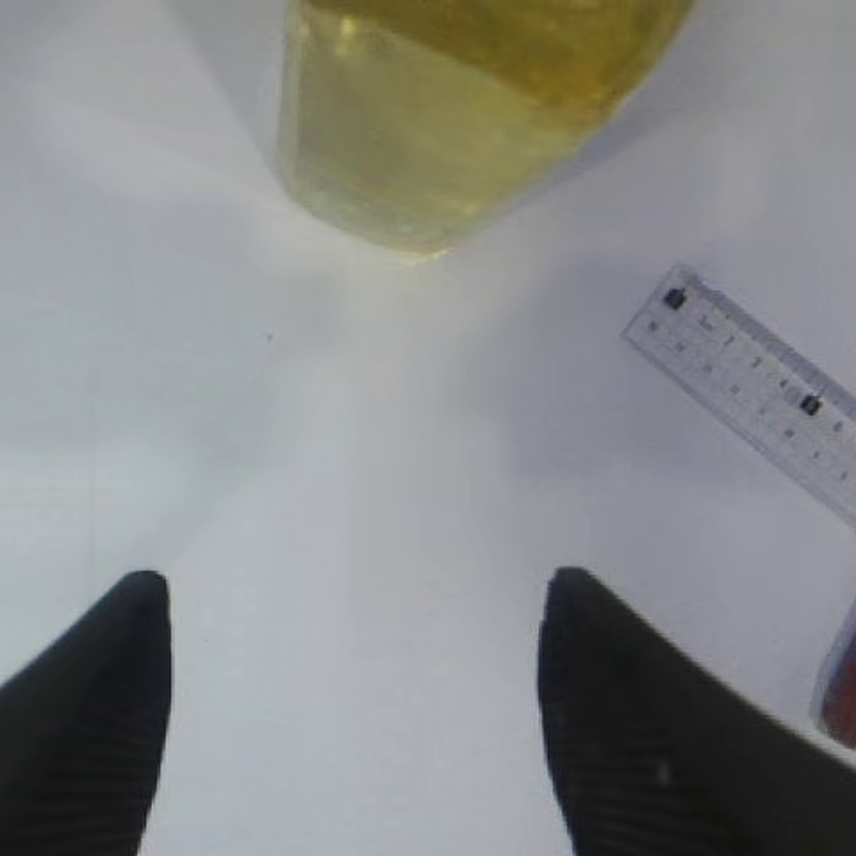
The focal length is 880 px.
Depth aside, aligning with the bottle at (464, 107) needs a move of 18 millimetres right and 66 millimetres up.
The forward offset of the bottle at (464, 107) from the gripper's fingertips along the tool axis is 52 millimetres.
